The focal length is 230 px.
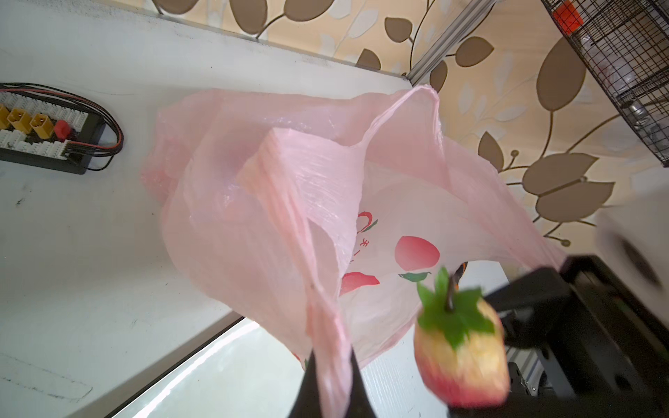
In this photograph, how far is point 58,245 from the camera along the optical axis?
21.6cm

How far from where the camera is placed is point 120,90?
293mm

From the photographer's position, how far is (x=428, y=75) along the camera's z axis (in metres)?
0.752

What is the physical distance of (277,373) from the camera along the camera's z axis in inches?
10.33

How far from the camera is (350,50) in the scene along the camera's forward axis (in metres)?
0.594

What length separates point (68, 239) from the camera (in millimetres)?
221

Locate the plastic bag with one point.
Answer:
[253,202]

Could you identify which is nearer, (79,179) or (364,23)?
(79,179)

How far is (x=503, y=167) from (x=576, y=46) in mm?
276

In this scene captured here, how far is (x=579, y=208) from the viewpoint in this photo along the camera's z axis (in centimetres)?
52.6

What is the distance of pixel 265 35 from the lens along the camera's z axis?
1.576 feet

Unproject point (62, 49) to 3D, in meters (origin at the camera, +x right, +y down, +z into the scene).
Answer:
(-0.325, -0.178, 0.277)

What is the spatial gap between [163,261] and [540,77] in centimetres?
80.4

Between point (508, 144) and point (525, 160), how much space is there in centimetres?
5.6

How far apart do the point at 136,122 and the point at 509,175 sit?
0.788m

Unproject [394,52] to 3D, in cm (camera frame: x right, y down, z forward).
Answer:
(16.9, -41.0, 65.3)

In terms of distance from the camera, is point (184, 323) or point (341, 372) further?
point (184, 323)

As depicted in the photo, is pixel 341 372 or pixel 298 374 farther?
pixel 298 374
